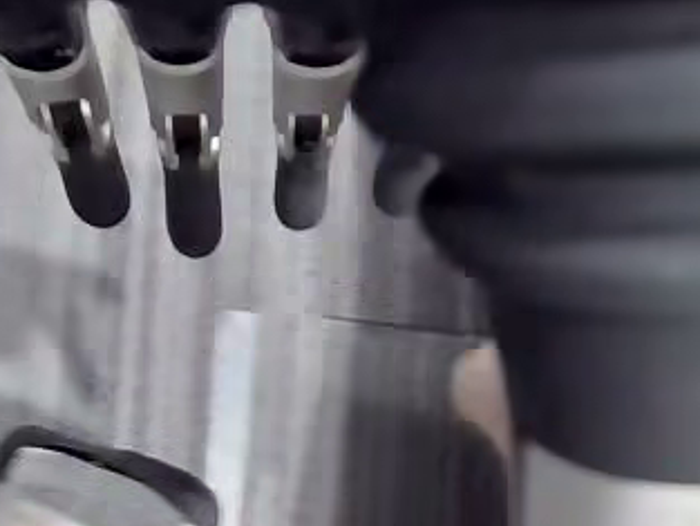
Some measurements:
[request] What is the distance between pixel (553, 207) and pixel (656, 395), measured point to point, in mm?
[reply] 19 mm or so.
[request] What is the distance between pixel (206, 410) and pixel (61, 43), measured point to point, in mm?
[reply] 437 mm or so.
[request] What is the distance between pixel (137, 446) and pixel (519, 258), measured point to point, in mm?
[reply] 485 mm or so.
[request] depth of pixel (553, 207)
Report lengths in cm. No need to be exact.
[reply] Maybe 6 cm.
